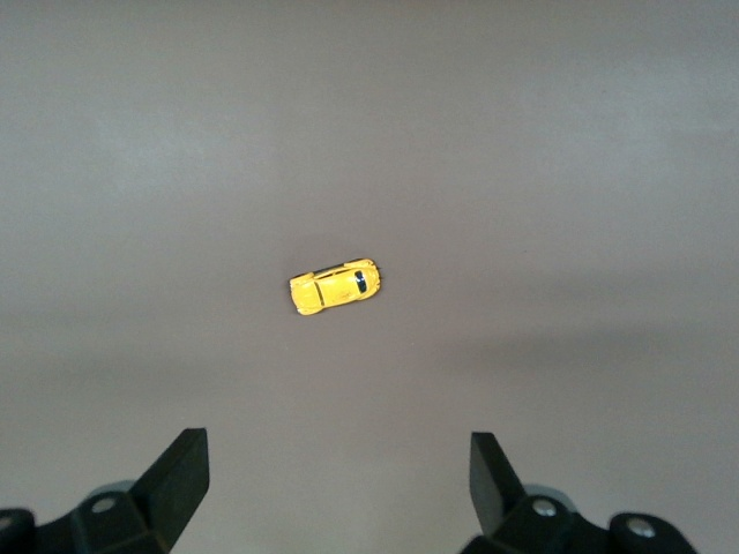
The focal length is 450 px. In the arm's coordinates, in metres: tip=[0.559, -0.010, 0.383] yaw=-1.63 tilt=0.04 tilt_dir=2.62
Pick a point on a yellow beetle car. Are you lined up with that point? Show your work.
Yellow beetle car: pixel (352, 282)
Where the gripper would land: (365, 283)
Gap right in the picture ≈ -0.015 m
Gap up in the picture ≈ 0.002 m
Picture right, in the arm's axes = (cos(yaw), sin(yaw)) = (cos(-1.63), sin(-1.63)) = (-0.059, -0.998)
Picture up, in the arm's axes = (-sin(yaw), cos(yaw)) = (0.998, -0.059)
Move = gap right * picture right + gap up * picture up = -0.015 * (-0.059, -0.998) + 0.002 * (0.998, -0.059) = (0.003, 0.015) m
Goal = tip + move = (0.559, -0.010) + (0.003, 0.015) = (0.562, 0.005) m
Length of the move = sqrt(0.003^2 + 0.015^2) = 0.015 m
Lined up (within 0.02 m)? 0.015 < 0.02, so yes
